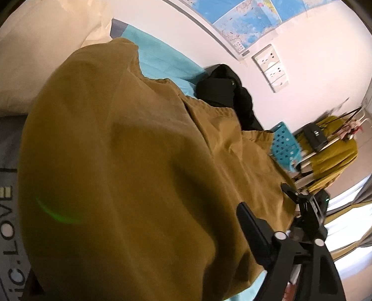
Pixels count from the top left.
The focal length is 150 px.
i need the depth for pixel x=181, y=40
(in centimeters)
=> Approximately 30.4 centimeters
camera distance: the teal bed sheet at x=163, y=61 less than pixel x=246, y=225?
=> Nope
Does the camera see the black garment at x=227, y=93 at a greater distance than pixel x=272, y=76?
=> Nope
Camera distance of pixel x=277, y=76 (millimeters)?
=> Approximately 474 millimeters
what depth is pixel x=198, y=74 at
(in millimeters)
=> Approximately 394 millimeters
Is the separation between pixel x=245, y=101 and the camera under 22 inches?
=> Yep
